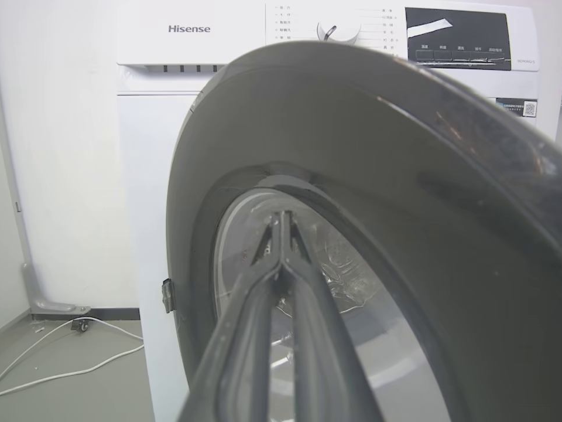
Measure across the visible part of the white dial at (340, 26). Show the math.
Actual size ≈ 5.7 cm
Endpoints: (317, 24), (359, 29)
Apparent size = √((359 − 317)² + (29 − 24)²) = 42 px
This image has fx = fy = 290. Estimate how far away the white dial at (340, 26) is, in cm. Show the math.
Depth = focal length × actual size / apparent size = 290 × 5.7 / 42 = 39.4 cm
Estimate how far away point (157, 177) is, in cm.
41.0
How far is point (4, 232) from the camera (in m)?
0.934
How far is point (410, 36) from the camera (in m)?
0.394
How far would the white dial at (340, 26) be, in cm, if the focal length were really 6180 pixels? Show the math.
Depth = focal length × actual size / apparent size = 6180 × 5.7 / 42 = 838.7 cm
